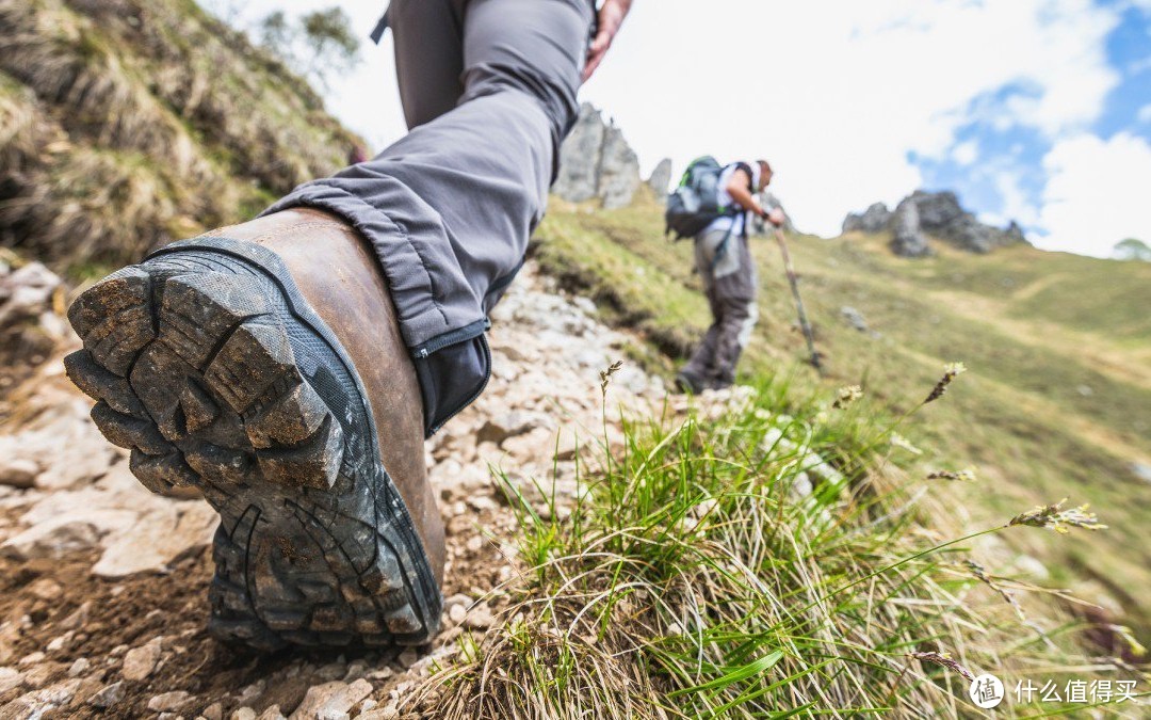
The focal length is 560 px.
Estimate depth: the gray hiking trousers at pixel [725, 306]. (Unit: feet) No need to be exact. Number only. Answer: 11
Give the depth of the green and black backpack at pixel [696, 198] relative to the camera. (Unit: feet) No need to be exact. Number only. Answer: 11
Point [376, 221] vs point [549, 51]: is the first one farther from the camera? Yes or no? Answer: no
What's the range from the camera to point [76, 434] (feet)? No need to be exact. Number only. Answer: 5
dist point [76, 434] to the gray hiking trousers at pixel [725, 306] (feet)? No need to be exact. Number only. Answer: 10
